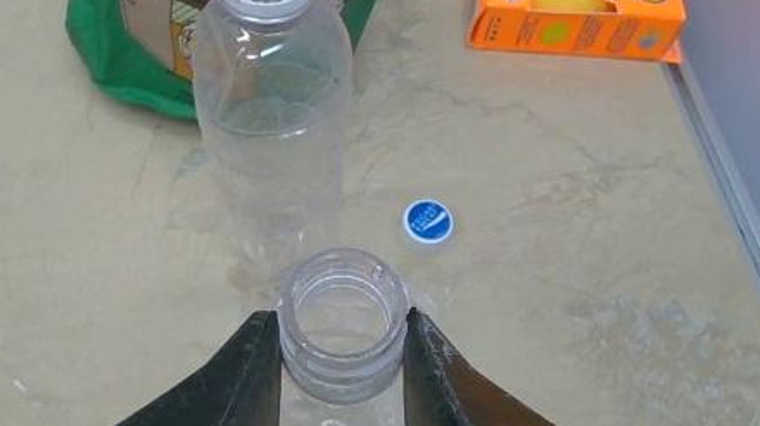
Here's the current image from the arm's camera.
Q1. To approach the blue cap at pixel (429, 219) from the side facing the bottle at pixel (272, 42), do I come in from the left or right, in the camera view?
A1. Left

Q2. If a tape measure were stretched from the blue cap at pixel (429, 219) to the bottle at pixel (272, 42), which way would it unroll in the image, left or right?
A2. Left

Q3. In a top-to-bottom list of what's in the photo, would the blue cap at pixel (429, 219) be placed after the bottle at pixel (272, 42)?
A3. Yes

